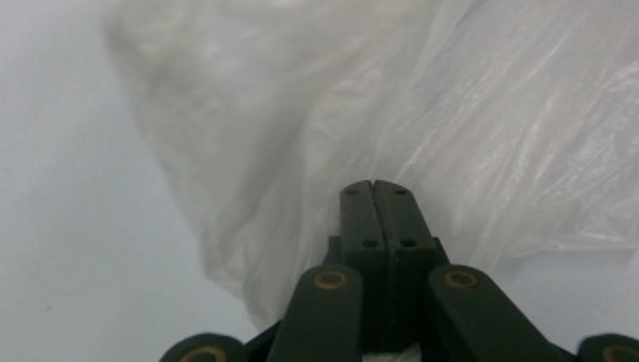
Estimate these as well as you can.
Prompt: Does the plastic bag at x=424, y=106 lie beyond 20 cm of the camera? Return JSON.
Response: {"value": false}

Prompt: I need the actual distance from the plastic bag at x=424, y=106 to pixel x=404, y=8, not the on-screen one. In cm, please. Return JSON.
Response: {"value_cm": 3.9}

Prompt: Measure the straight-line distance from pixel x=272, y=2 to pixel x=348, y=283. In cm, please. Return JSON.
Response: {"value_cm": 11.8}

